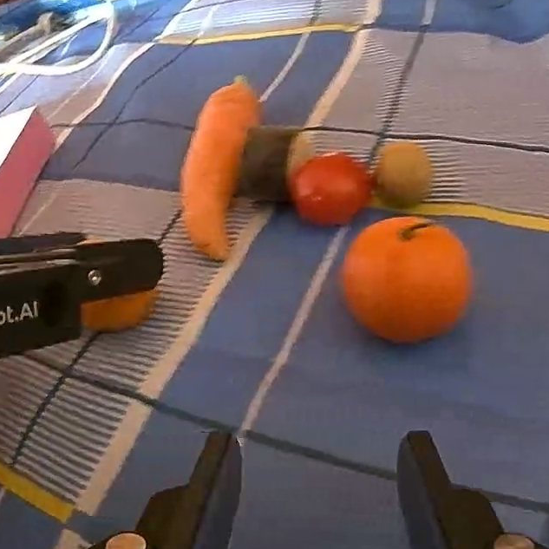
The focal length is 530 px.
- the small red fruit at (331, 188) width (real): 3cm.
- the small red fruit at (331, 188) camera range: 20cm.
- the carrot depth from viewpoint: 24cm.
